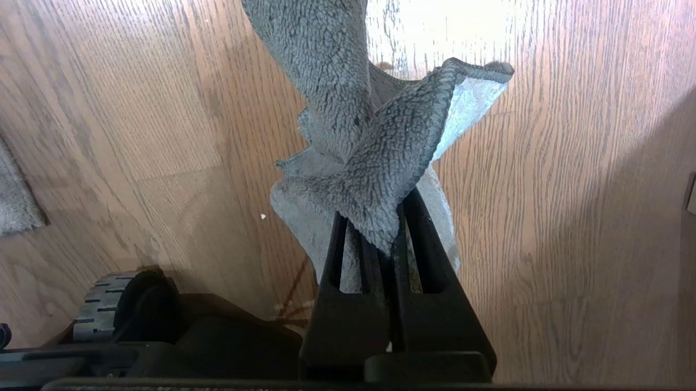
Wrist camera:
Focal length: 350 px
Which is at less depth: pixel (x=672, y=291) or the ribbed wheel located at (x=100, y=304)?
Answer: ribbed wheel located at (x=100, y=304)
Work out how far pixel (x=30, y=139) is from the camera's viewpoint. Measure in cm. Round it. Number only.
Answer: 45
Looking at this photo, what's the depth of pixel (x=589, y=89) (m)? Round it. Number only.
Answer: 0.42
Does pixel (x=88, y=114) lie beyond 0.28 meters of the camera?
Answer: yes
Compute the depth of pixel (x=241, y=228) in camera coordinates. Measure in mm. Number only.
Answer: 499
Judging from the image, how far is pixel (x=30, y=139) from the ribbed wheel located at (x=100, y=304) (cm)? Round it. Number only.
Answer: 24
